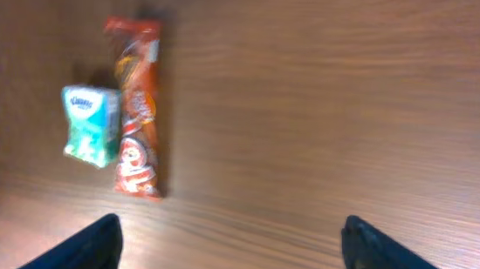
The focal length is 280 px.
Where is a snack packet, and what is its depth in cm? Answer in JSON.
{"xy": [133, 34], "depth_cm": 24.5}
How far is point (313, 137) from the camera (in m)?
0.231
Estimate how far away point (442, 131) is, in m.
0.198
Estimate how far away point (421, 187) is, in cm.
20.9
